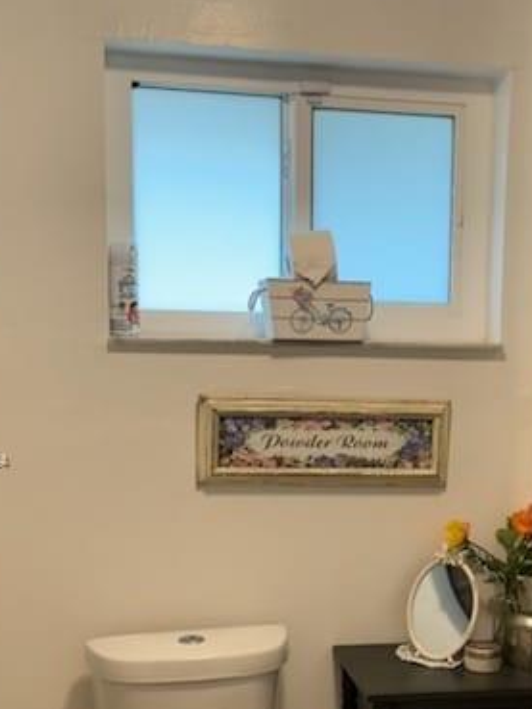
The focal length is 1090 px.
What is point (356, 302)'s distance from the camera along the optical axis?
234cm

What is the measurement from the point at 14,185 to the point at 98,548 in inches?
29.9

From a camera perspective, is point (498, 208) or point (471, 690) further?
point (498, 208)

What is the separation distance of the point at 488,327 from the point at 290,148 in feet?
1.95

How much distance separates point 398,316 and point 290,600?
0.68m

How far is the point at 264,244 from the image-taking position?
2.46 m

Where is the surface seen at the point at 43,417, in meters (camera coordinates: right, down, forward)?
(-0.46, 0.13, 2.28)

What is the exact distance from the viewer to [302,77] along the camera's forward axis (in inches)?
96.1

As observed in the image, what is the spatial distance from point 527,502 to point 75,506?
3.28 feet

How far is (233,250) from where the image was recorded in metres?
2.45

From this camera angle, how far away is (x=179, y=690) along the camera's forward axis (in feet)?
6.90

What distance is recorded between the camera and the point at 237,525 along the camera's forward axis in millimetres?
2341

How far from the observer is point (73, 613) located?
7.52ft

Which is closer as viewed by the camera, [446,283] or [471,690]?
[471,690]

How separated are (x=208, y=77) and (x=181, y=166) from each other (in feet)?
0.64

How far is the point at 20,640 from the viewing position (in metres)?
2.27

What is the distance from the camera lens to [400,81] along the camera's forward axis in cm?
247

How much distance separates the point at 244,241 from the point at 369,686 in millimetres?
1008

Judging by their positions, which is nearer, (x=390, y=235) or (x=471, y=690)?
(x=471, y=690)

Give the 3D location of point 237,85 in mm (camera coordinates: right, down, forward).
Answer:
(-58, -577, 2433)

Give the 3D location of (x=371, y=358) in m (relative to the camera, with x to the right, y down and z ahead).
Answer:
(0.23, 0.01, 2.37)
